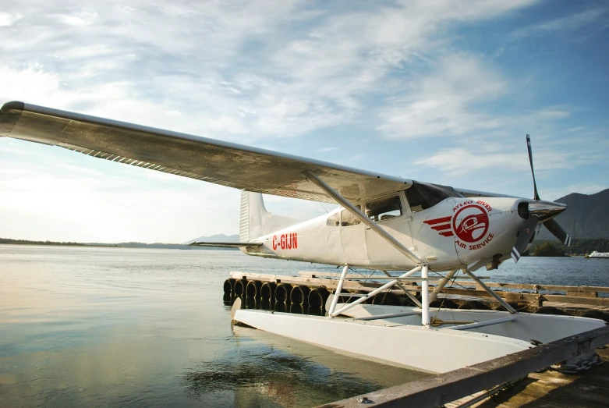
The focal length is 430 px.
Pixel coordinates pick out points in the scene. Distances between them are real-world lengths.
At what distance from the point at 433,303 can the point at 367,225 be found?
503 cm

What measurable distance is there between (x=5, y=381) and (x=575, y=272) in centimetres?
5013

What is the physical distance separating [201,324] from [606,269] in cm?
6071

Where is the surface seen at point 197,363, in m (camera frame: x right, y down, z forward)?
(-1.59, 2.36, 6.37)

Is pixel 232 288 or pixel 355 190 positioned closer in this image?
pixel 355 190

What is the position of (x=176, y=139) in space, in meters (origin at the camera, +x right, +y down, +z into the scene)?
(-1.62, -0.82, 5.43)

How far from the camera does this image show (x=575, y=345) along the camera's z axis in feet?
11.7

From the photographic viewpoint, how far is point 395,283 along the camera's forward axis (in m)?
7.22

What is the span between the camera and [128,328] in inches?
359

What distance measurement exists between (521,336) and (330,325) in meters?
2.86

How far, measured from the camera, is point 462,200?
20.3ft

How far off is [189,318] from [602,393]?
9.30 metres

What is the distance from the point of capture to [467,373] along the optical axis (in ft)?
8.67

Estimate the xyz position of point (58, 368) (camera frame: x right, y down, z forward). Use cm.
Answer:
(-343, 229, 596)

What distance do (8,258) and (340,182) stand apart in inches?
2316

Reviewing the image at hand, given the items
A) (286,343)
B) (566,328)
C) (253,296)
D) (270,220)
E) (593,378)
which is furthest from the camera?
(253,296)

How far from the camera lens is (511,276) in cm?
3472

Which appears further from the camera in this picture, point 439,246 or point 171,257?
point 171,257

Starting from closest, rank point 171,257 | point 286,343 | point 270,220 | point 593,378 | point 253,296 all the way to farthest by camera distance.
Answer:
1. point 593,378
2. point 286,343
3. point 270,220
4. point 253,296
5. point 171,257

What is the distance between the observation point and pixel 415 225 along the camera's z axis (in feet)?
21.3

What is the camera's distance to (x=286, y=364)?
20.9 feet

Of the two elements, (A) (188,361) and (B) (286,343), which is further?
(B) (286,343)

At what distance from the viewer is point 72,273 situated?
2889cm
